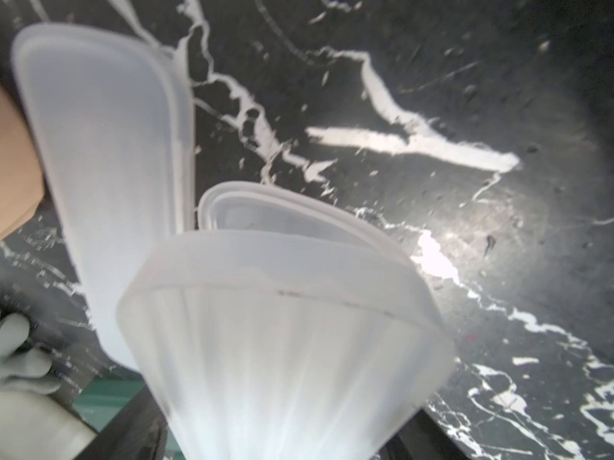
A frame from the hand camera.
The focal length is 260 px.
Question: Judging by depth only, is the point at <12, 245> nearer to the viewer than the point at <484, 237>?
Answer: No

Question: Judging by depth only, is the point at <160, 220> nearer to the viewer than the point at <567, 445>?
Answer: Yes

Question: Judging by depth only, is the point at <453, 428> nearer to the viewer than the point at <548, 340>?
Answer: No

